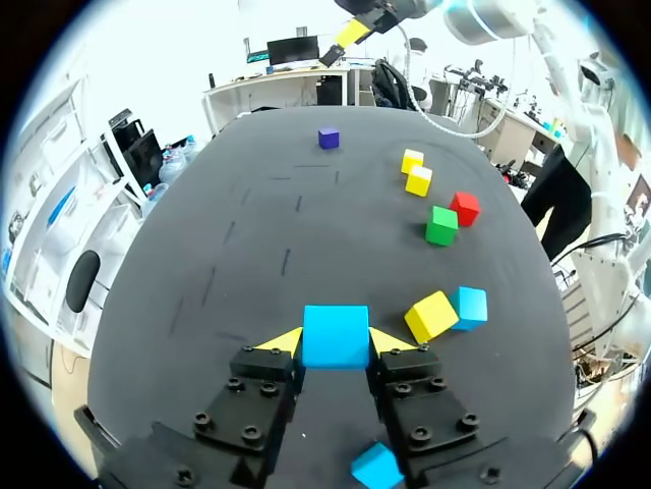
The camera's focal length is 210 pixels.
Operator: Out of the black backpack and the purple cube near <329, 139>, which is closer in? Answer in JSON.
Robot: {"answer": "purple cube"}
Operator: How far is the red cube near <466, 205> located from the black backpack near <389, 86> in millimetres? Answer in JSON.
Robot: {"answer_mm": 1049}
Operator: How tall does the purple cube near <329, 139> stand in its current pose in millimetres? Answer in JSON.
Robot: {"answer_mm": 30}
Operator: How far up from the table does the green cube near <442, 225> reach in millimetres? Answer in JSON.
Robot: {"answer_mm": 31}
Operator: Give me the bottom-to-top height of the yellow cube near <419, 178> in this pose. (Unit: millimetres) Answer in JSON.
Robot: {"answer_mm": 31}
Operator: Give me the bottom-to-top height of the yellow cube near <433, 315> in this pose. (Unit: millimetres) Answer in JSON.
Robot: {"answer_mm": 32}
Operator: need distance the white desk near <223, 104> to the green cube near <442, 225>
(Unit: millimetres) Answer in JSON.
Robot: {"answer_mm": 3176}
